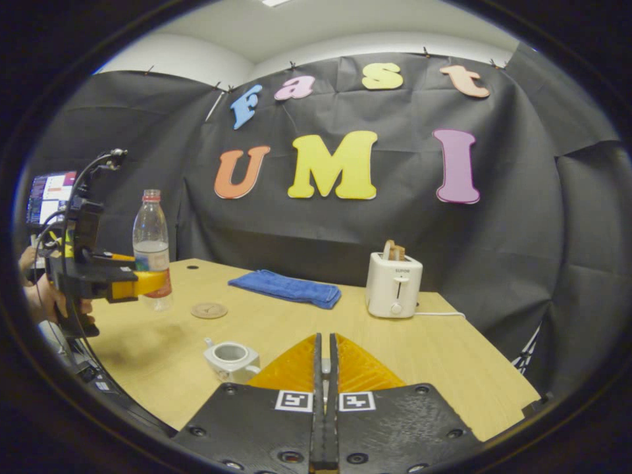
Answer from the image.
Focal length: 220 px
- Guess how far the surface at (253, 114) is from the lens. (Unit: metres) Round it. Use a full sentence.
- In this image, the depth of the surface at (253, 114) is roughly 0.96 metres.
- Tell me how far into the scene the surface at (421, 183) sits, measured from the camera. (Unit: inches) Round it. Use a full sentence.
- In camera coordinates, the surface at (421, 183) has a depth of 24 inches.
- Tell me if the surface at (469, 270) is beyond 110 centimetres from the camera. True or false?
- false
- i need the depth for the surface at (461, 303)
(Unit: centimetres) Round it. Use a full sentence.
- Along the camera's viewing axis, the surface at (461, 303) is 57 centimetres out.
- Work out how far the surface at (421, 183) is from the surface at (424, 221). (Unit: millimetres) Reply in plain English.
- Straight-line distance, the surface at (421, 183) to the surface at (424, 221): 143 millimetres.
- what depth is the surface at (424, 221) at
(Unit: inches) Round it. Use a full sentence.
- From the viewpoint of this photo, the surface at (424, 221) is 24 inches away.
